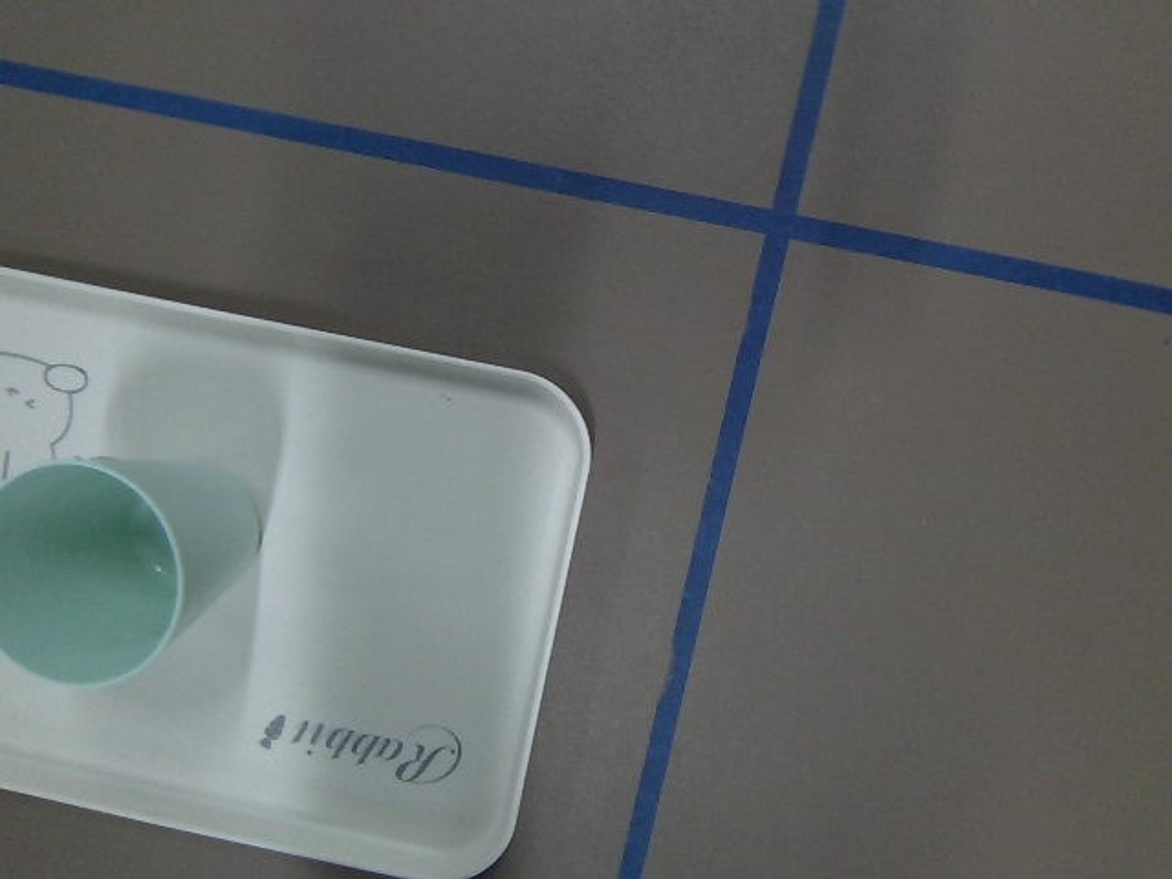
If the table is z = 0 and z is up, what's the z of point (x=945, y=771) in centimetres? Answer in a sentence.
Its height is 0.0 cm.
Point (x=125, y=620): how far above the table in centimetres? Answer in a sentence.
Its height is 4.1 cm.
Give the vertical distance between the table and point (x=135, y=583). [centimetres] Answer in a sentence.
It's 2.6 cm up.
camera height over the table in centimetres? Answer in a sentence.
The camera is at 33.2 cm.
